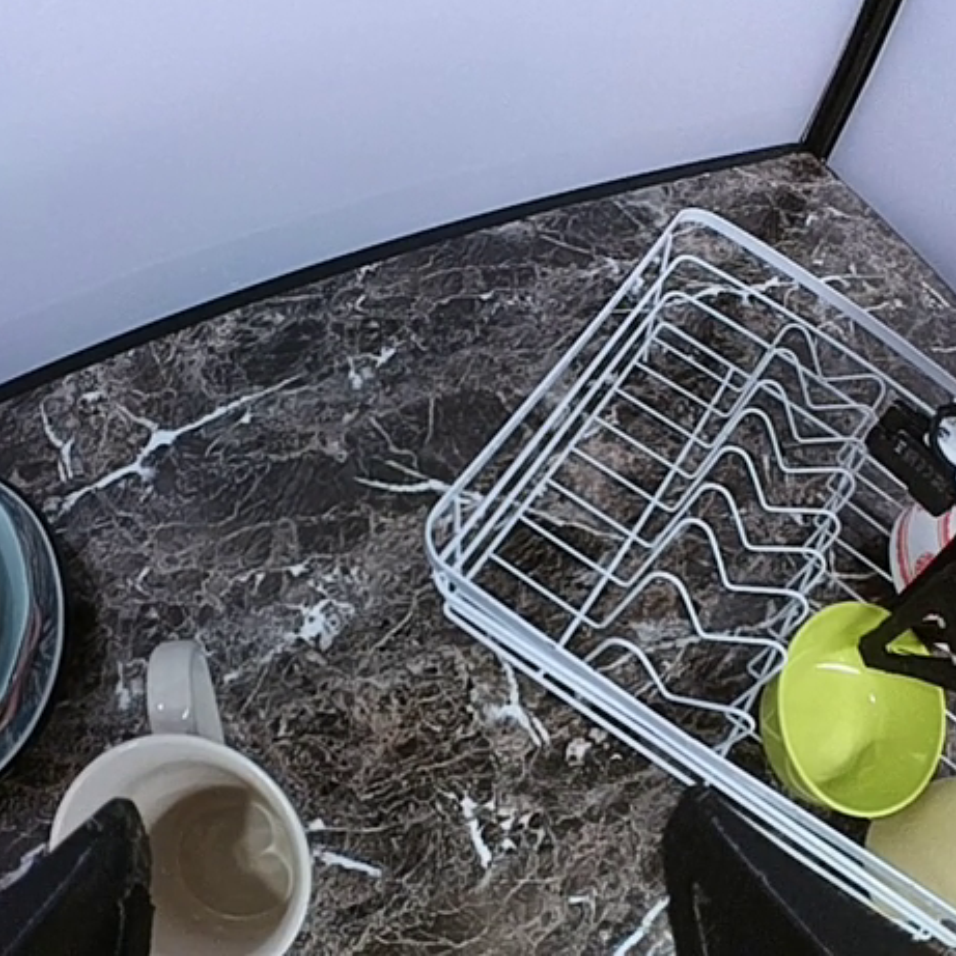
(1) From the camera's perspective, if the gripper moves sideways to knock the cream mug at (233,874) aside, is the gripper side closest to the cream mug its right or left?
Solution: Left.
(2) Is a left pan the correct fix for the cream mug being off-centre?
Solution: Yes.
